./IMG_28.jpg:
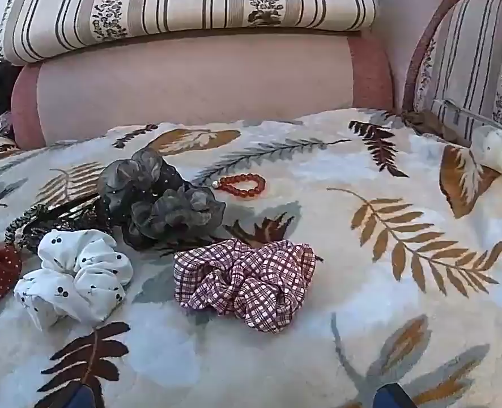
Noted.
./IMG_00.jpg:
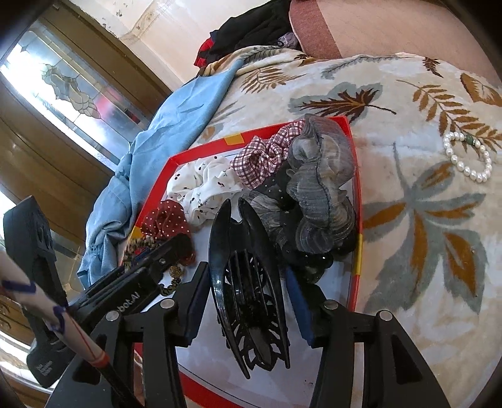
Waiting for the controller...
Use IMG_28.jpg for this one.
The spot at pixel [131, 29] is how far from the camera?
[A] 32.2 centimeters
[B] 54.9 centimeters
B
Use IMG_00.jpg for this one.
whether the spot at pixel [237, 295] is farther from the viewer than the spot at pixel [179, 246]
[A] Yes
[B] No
B
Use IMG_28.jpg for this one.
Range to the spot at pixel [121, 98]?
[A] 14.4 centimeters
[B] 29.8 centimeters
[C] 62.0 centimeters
C
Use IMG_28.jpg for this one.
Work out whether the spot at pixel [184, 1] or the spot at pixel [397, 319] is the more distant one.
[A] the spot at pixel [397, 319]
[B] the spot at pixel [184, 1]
B
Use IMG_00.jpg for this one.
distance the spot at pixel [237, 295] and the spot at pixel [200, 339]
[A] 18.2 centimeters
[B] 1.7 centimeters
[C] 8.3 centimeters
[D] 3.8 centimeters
C
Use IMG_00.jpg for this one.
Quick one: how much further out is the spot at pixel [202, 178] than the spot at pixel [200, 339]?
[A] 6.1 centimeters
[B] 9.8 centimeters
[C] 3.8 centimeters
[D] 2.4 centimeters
A
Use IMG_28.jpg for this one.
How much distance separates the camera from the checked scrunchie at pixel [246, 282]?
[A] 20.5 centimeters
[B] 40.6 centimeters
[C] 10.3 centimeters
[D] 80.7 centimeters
A
